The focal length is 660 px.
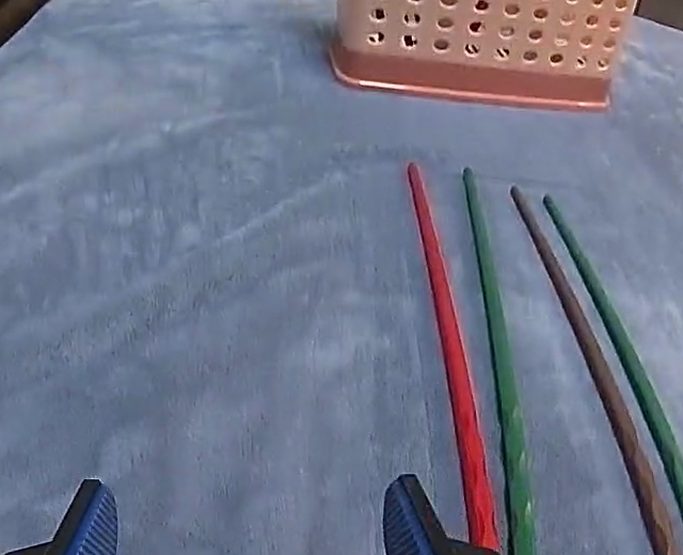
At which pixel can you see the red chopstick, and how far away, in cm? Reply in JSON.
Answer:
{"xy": [455, 355], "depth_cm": 23.3}

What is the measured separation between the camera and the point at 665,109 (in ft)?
1.412

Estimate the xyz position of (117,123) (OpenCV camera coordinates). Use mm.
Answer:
(-115, -82, 324)

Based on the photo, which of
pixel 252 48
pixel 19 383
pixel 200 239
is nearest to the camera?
pixel 19 383

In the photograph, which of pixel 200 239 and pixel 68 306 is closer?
pixel 68 306

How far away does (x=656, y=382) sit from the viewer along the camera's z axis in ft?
0.792

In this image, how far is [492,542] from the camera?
0.589 ft

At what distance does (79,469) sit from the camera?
0.183 metres

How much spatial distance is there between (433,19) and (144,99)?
0.169 metres

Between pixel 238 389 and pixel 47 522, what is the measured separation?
0.250 ft

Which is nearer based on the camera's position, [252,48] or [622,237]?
[622,237]

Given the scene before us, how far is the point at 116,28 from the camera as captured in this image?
1.373ft

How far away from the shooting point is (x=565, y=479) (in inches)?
8.04

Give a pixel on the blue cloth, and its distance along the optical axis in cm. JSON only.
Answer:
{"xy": [30, 288], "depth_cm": 23.3}

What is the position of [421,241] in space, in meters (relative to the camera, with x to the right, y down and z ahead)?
(0.034, -0.015, 0.281)

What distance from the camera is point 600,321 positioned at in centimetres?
26.1

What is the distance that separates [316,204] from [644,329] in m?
0.154

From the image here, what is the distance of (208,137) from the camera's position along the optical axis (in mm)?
321

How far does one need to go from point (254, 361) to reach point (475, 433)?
0.259ft
